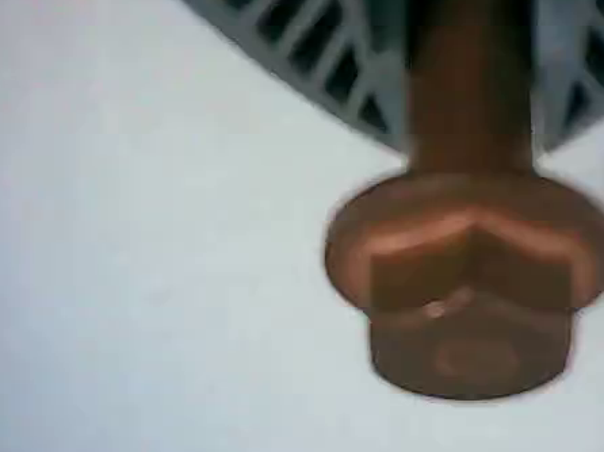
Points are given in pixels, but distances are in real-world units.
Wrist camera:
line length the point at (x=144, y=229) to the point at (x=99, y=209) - 3.1 centimeters
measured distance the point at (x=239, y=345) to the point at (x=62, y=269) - 11.4 centimeters
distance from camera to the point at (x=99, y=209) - 36.1 centimeters
